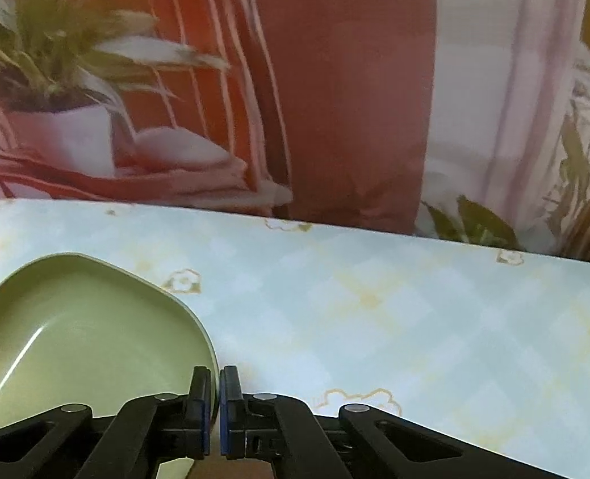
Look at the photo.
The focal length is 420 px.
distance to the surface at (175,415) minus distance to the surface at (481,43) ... -5.2 inches.
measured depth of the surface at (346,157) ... 13.1 inches.
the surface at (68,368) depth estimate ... 6.5 inches.
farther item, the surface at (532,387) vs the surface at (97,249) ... The surface at (97,249).
